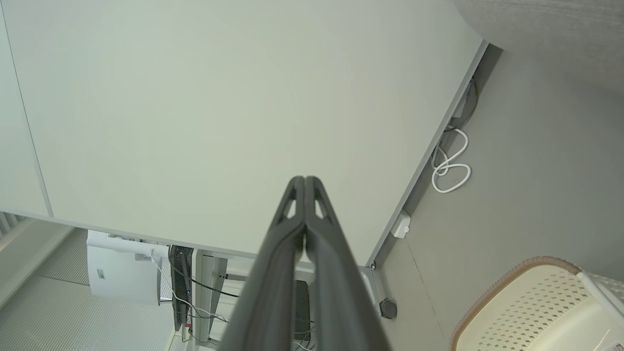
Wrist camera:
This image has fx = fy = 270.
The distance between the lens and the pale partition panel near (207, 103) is 26.8 inches.
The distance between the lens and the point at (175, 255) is 38.8 inches.
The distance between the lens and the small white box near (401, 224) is 37.4 inches.
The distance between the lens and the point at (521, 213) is 21.3 inches.
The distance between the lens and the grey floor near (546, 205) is 19.3 inches.
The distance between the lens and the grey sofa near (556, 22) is 7.8 inches.
